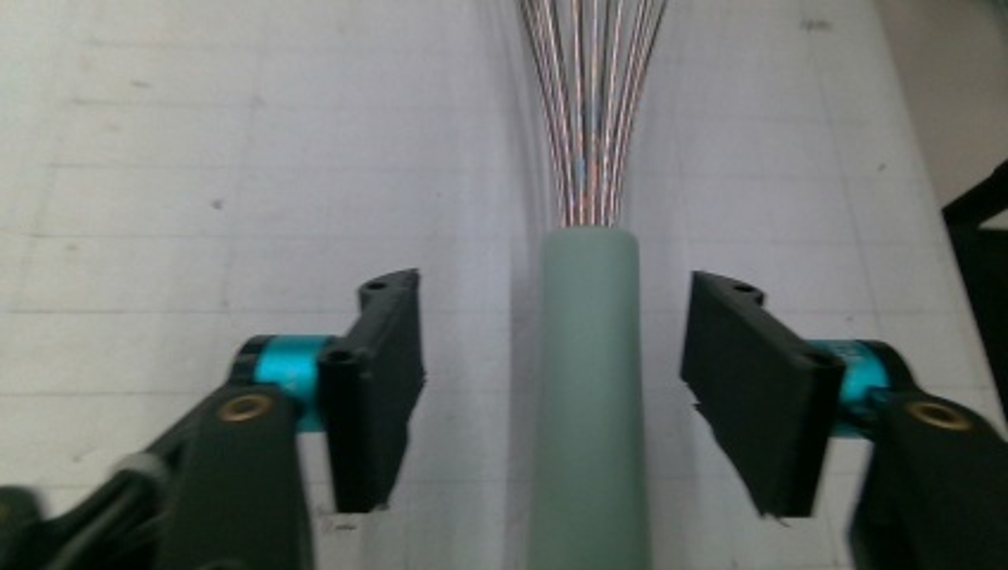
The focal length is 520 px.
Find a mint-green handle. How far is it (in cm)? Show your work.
Location: (590, 490)
Opposite edges: (540, 399), (640, 399)
Span in the image = 640 - 540 = 100 px
True span ≈ 2.0 cm
Distance from the camera = focal length · true span / span in the image = 520 · 2.0 / 100 = 10.4 cm
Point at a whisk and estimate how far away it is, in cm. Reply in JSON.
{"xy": [600, 366], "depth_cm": 10.1}
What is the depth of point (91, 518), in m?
0.064
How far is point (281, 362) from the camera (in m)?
0.077
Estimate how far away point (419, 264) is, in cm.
13.2
